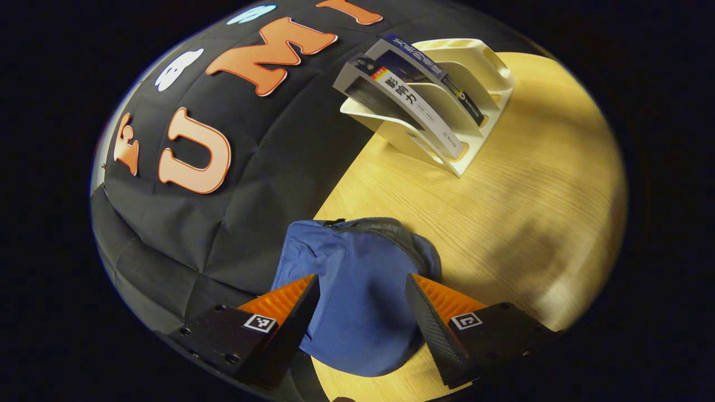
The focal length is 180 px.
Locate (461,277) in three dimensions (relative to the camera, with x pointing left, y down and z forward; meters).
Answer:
(-0.126, 0.096, 0.171)

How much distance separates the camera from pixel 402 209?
0.325 meters

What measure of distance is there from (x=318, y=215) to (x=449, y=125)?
57.1 centimetres

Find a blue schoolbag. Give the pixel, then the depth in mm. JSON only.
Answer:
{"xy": [358, 285], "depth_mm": 228}

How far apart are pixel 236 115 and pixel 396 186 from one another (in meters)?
0.526

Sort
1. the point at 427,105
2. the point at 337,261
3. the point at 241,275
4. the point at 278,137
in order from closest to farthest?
the point at 427,105 < the point at 337,261 < the point at 278,137 < the point at 241,275

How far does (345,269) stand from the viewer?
25.8 centimetres

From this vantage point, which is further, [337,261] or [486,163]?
[337,261]

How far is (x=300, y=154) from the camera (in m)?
0.561

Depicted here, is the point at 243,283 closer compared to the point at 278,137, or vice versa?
the point at 278,137

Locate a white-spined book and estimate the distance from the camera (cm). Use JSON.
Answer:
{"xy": [415, 109], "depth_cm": 19.4}

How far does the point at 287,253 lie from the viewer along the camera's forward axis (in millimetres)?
405

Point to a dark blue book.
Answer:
(433, 70)

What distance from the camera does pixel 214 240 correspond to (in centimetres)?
56.2

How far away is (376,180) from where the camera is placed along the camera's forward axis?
461 millimetres

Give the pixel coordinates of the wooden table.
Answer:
(530, 206)

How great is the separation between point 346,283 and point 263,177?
502 millimetres

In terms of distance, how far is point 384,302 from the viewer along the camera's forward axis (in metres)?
0.191

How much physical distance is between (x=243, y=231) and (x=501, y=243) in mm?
792

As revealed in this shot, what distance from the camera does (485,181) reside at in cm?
19.7

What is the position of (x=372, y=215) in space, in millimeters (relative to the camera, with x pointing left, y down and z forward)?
(-38, 22, 400)

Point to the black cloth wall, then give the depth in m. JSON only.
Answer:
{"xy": [234, 167], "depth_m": 0.492}

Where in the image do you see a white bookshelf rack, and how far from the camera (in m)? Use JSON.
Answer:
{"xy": [474, 133], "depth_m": 0.218}
